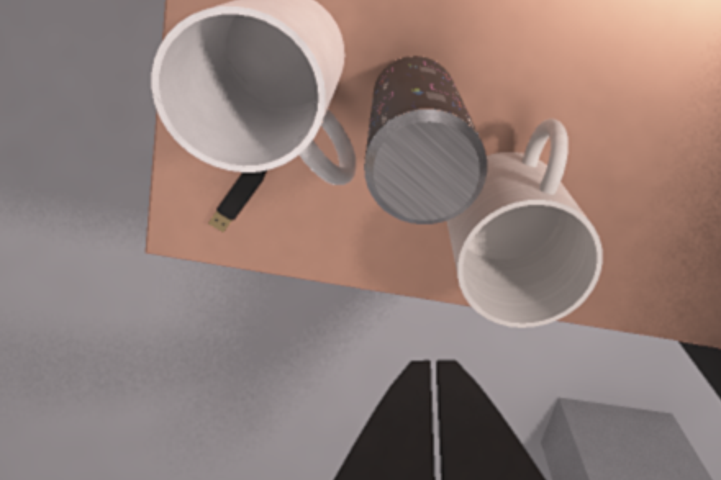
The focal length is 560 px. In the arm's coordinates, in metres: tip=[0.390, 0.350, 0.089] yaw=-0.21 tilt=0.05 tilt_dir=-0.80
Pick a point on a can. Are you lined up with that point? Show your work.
Can: pixel (421, 144)
Where the gripper would land: (414, 177)
Offset right in the picture ≈ 0.004 m
Offset up in the picture ≈ 0.015 m
Picture right, in the arm's axes = (cos(yaw), sin(yaw)) = (cos(-0.21), sin(-0.21)) = (0.978, -0.208)
Picture up, in the arm's axes = (-sin(yaw), cos(yaw)) = (0.208, 0.978)
Move = offset right · picture right + offset up · picture up = 0.004 · (0.978, -0.208) + 0.015 · (0.208, 0.978) = (0.007, 0.014) m
New position = tip + move = (0.390, 0.350) + (0.007, 0.014) = (0.397, 0.364) m
Distance to move = √(0.007² + 0.014²) = 0.016 m
Lined up (within 0.02 m)? 0.016 < 0.02, so yes
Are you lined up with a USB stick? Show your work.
USB stick: pixel (236, 199)
Where the gripper would land: (414, 177)
Offset right in the picture ≈ -0.111 m
Offset up in the picture ≈ -0.063 m
Picture right, in the arm's axes = (cos(yaw), sin(yaw)) = (cos(-0.21), sin(-0.21)) = (0.978, -0.208)
Picture up, in the arm's axes = (-sin(yaw), cos(yaw)) = (0.208, 0.978)
Move = offset right · picture right + offset up · picture up = -0.111 · (0.978, -0.208) + (-0.063) · (0.208, 0.978) = (-0.122, -0.039) m
New position = tip + move = (0.390, 0.350) + (-0.122, -0.039) = (0.268, 0.311) m
Distance to move = √((-0.122)² + (-0.039)²) = 0.128 m
Lined up (within 0.02 m)? 0.128 ≥ 0.02, so no
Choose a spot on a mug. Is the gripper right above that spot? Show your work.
Mug: pixel (254, 84)
Where the gripper would land: (414, 177)
Offset right in the picture ≈ -0.094 m
Offset up in the picture ≈ 0.012 m
Picture right, in the arm's axes = (cos(yaw), sin(yaw)) = (cos(-0.21), sin(-0.21)) = (0.978, -0.208)
Picture up, in the arm's axes = (-sin(yaw), cos(yaw)) = (0.208, 0.978)
Move = offset right · picture right + offset up · picture up = -0.094 · (0.978, -0.208) + 0.012 · (0.208, 0.978) = (-0.089, 0.031) m
New position = tip + move = (0.390, 0.350) + (-0.089, 0.031) = (0.301, 0.381) m
Distance to move = √((-0.089)² + 0.031²) = 0.094 m
Lined up (within 0.02 m)? 0.094 ≥ 0.02, so no
